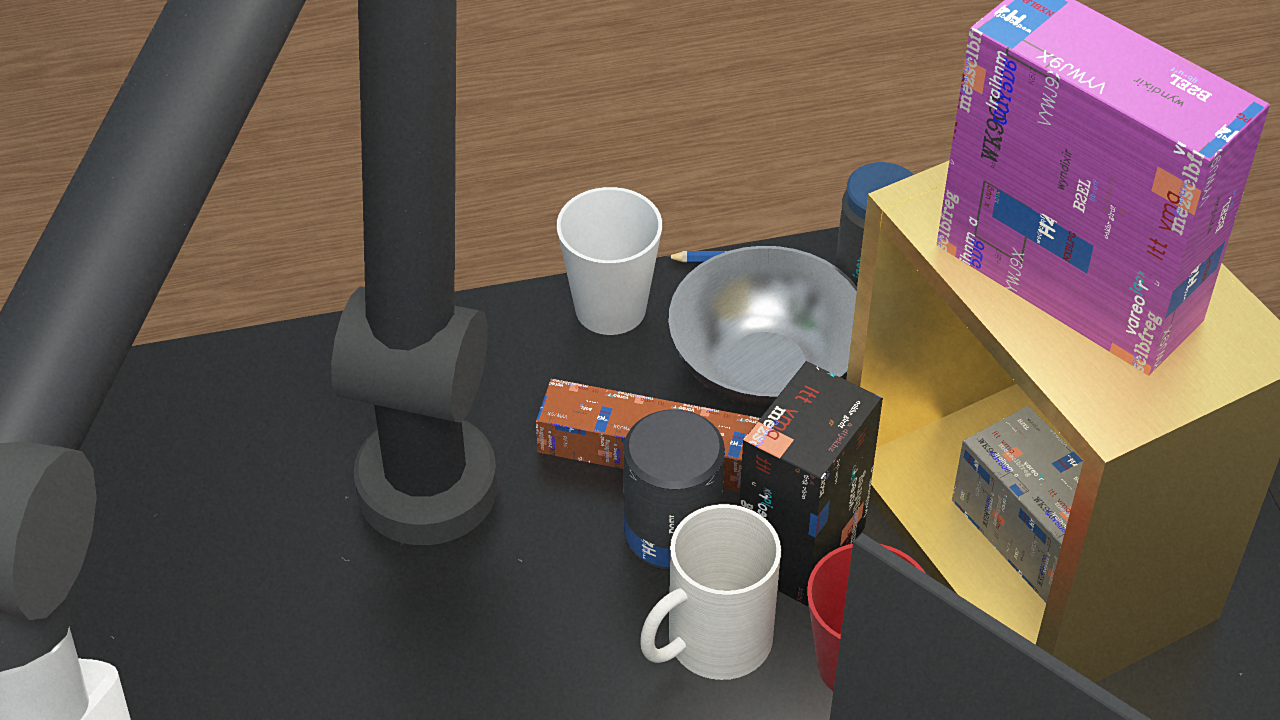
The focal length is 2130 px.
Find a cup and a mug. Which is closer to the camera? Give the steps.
Cup: pixel (609, 236), depth ≈ 176.5 cm
Mug: pixel (718, 617), depth ≈ 148.6 cm
Compare the depths: 148.6 < 176.5
Closer to the camera: mug
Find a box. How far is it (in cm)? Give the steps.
Pixel: (1096, 174)
Endpoints: (958, 106), (1225, 248)
Size in the image = √((1225 - 958)² + (248 - 106)²) = 302 px
True size ≈ 18.7 cm
Distance from the camera = focal length · true size / size in the image = 2130 · 18.7 / 302 = 131.9 cm
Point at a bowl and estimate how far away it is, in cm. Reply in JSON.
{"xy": [762, 321], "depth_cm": 176.6}
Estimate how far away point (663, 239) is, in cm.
311.0
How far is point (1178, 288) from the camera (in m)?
1.296
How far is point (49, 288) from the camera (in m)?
1.032
